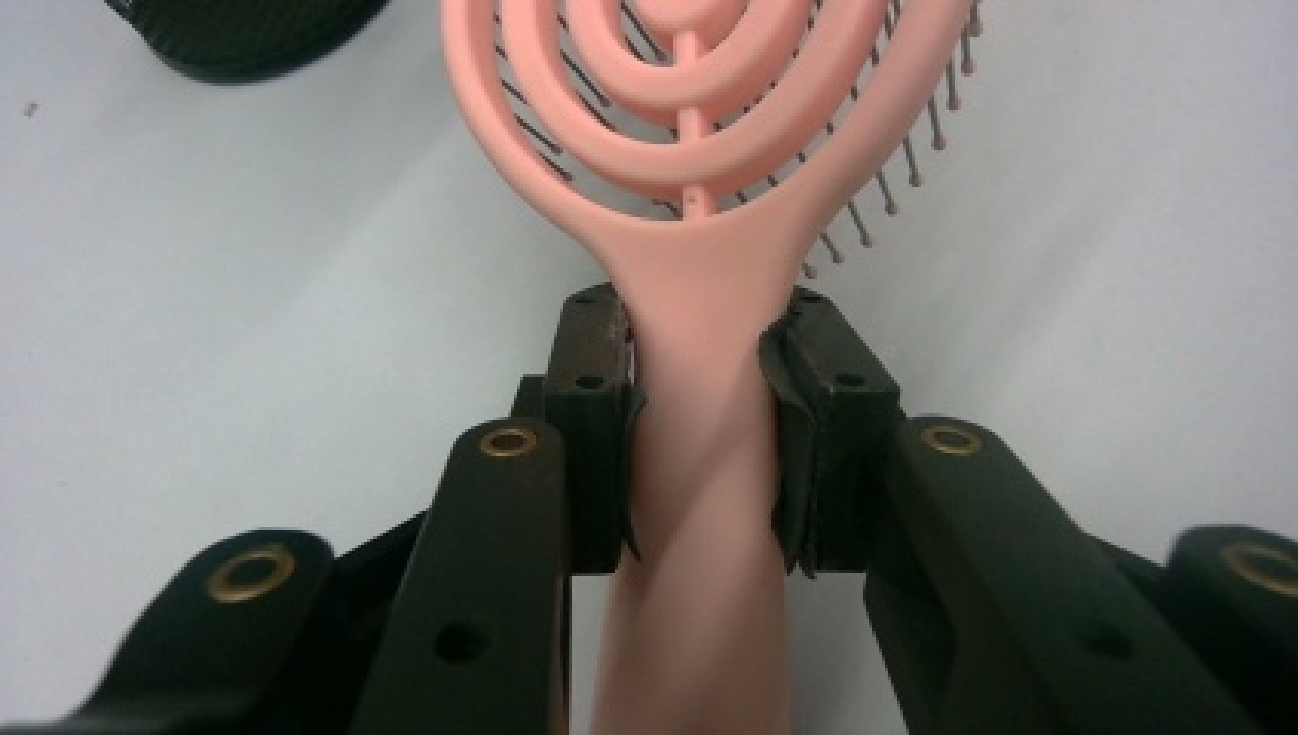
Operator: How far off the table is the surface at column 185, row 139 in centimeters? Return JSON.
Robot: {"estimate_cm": 0.0}
